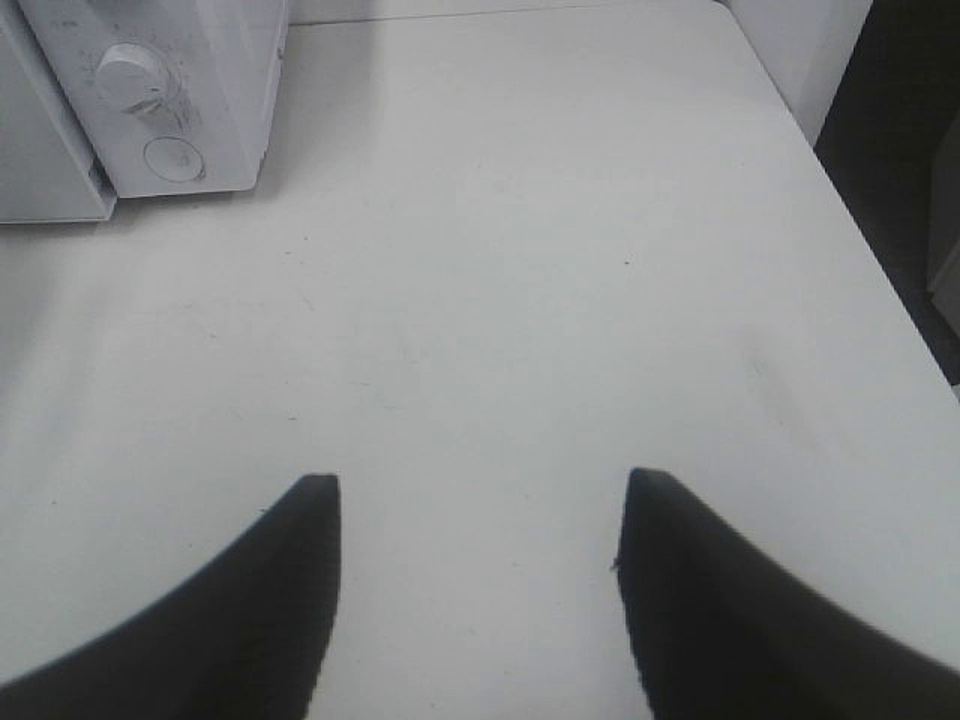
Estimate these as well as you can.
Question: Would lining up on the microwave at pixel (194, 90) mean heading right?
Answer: no

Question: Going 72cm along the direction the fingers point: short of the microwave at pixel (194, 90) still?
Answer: no

